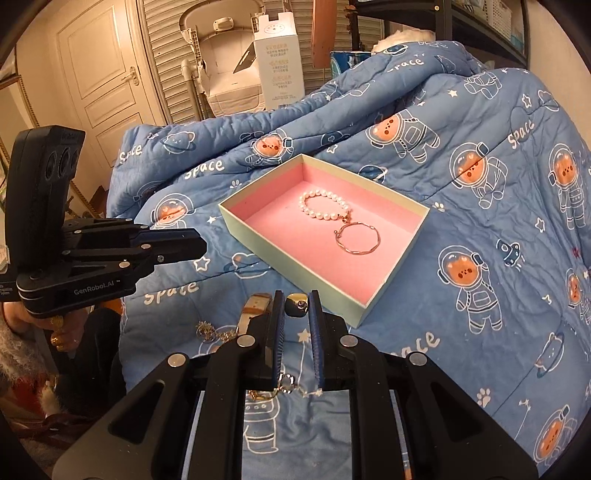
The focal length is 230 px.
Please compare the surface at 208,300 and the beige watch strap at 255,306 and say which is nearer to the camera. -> beige watch strap at 255,306
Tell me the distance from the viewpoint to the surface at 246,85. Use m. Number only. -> 0.982
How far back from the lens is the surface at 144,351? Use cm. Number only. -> 17.9
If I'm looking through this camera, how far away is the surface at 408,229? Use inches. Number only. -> 10.3
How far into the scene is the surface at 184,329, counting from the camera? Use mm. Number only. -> 201
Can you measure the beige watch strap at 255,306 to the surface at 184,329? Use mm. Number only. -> 100
